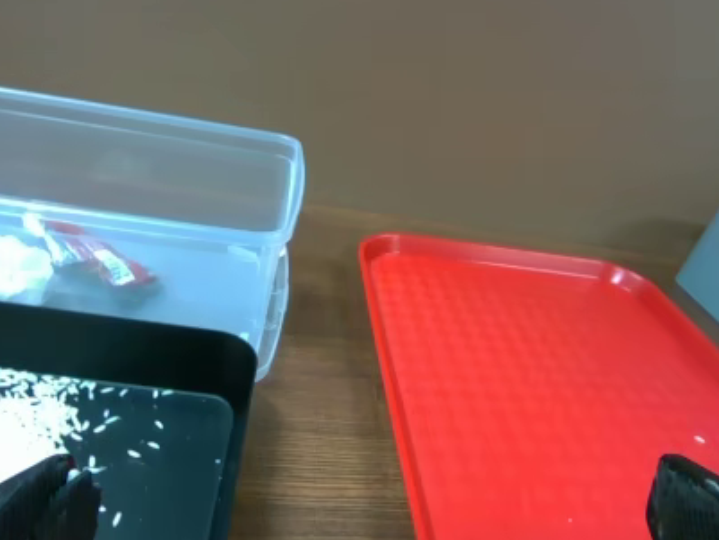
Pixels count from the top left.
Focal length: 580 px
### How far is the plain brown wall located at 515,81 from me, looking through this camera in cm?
Approximately 57.7 centimetres.

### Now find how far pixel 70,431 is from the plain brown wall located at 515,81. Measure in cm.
Approximately 49.3 centimetres.

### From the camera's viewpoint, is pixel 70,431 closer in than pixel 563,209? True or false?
True.

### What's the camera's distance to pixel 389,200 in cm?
Approximately 63.1 centimetres.

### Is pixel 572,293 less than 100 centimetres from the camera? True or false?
True.

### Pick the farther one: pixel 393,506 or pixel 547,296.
Pixel 547,296.

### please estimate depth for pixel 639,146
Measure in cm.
Approximately 62.0 centimetres.

